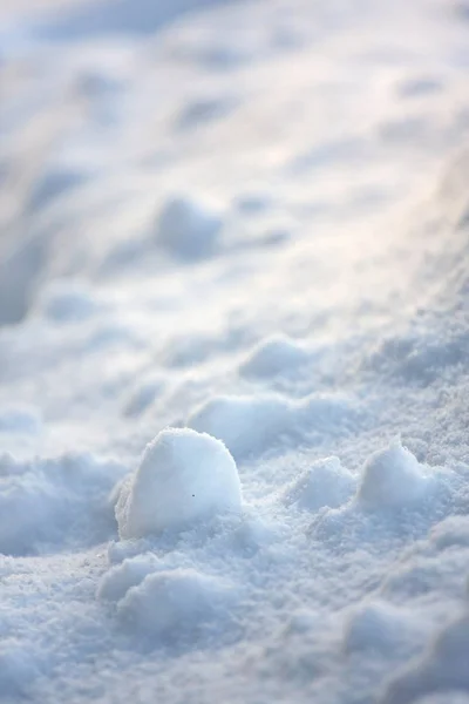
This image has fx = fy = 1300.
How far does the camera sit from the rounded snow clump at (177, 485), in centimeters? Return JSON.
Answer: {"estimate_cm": 85.1}
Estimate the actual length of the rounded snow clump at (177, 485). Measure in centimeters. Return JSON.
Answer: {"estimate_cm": 8.5}
